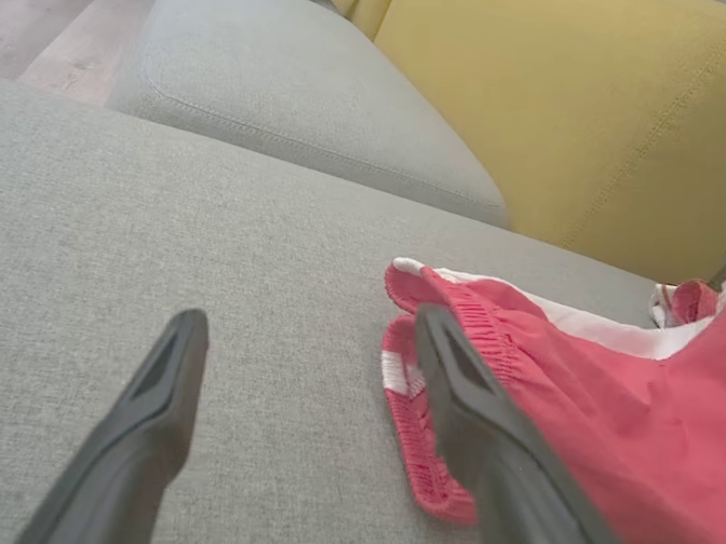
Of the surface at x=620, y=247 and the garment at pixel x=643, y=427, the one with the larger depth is the surface at x=620, y=247.
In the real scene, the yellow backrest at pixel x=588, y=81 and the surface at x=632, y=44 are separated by 0.07 m, point to point.
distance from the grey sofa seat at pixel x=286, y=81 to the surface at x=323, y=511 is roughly 0.61 m
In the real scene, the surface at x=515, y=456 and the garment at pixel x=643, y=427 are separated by 0.21 m, point to point.
